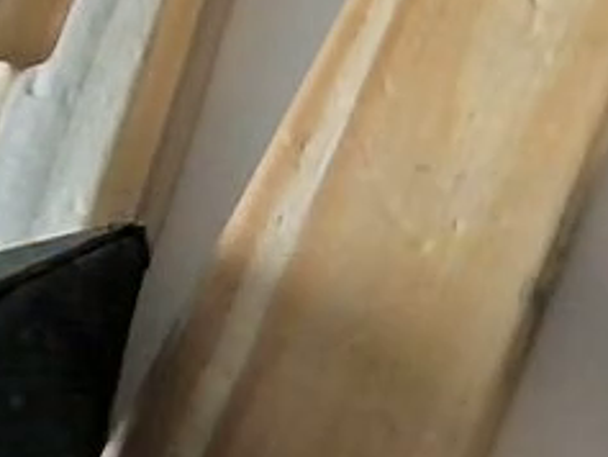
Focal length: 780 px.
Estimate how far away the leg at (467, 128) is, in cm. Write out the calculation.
Actual span ≈ 4.0 cm
Edge pixels: (313, 70), (593, 177)
Span in the image = √((593 - 313)² + (177 - 70)²) = 300 px
Depth = focal length × actual span / span in the image = 780 × 4.0 / 300 = 10.4 cm
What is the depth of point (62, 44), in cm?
10.6
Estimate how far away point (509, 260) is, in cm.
9.3
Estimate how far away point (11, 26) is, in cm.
11.1
